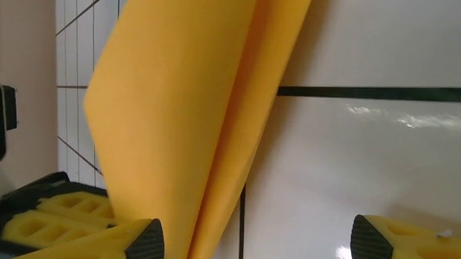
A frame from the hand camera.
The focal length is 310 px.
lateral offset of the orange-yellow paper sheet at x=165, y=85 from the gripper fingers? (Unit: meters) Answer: 0.033 to the left
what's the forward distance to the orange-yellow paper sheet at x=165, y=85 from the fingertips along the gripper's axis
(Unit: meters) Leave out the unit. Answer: 0.037
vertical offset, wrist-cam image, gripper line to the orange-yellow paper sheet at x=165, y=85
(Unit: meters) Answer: 0.034 up
